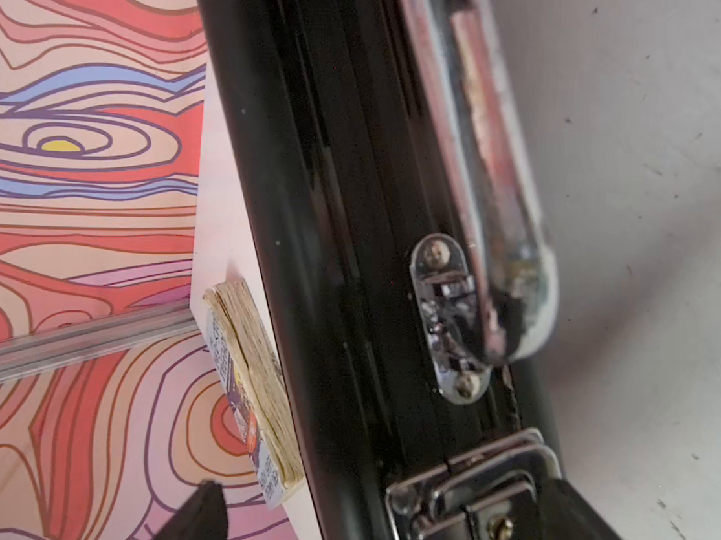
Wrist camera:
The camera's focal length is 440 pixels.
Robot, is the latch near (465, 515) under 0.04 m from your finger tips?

Yep.

